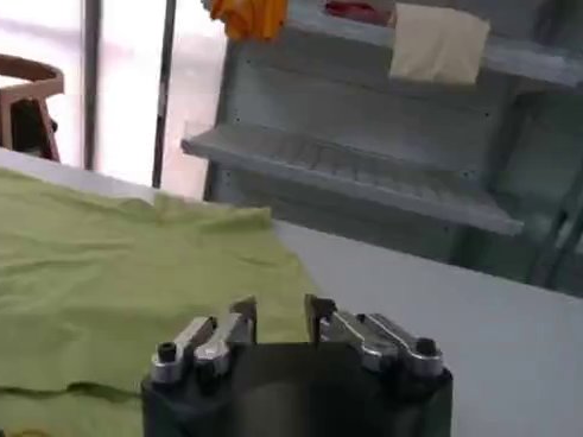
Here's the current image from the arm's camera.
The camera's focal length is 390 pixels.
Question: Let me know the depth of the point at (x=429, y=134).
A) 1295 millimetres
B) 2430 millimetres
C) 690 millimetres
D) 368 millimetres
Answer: A

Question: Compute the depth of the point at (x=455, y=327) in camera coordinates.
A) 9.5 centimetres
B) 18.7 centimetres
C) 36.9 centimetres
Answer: C

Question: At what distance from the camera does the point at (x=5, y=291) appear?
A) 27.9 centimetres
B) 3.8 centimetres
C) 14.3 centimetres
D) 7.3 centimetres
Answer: A

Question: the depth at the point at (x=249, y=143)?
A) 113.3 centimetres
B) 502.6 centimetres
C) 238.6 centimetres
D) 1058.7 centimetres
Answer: A

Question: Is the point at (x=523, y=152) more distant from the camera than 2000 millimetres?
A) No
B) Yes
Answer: A

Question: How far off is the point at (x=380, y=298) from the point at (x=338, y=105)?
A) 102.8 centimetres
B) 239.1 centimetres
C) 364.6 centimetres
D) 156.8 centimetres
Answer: A

